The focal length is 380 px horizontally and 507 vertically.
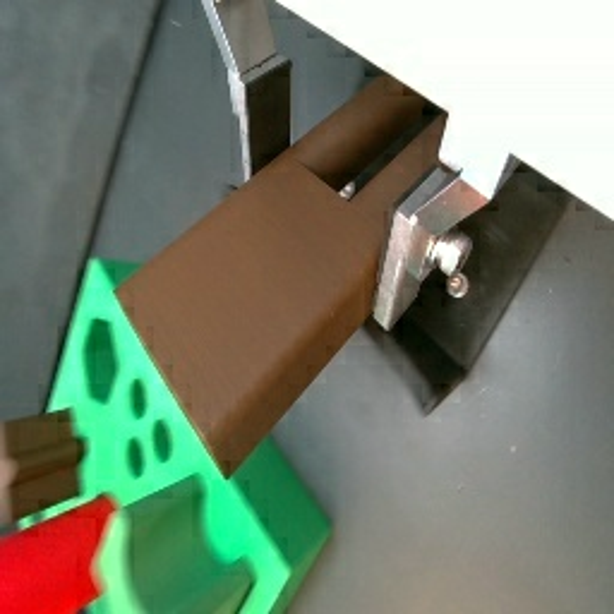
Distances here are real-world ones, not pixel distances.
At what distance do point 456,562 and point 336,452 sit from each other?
3.07 inches

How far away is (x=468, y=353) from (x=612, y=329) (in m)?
0.06

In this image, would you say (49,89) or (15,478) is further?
(49,89)

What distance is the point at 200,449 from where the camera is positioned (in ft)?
0.75

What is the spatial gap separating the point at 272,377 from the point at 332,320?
1.01 inches

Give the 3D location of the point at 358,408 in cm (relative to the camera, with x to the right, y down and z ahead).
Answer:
(3.5, 4.5, 22.6)

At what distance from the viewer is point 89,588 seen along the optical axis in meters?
0.25

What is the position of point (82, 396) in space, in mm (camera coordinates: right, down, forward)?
(-175, 53, 300)

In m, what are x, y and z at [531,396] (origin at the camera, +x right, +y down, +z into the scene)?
(0.111, 0.031, 0.178)

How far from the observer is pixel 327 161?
6.34 inches

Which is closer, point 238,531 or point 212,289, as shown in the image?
point 212,289

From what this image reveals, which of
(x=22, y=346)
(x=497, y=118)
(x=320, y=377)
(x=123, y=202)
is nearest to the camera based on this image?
(x=497, y=118)

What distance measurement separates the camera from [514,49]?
0.195 ft

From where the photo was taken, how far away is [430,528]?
20.3 centimetres

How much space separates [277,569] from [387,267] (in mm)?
142

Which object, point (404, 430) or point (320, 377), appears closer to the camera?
point (404, 430)

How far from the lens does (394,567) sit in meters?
0.21

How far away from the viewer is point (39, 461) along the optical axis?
269 millimetres

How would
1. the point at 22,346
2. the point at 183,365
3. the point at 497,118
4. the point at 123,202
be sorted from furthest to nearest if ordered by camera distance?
the point at 22,346 → the point at 123,202 → the point at 183,365 → the point at 497,118

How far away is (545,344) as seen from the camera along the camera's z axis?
0.574 feet

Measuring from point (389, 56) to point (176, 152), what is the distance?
10.69 inches

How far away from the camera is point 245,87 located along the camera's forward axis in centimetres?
14.1

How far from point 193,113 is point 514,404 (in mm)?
275
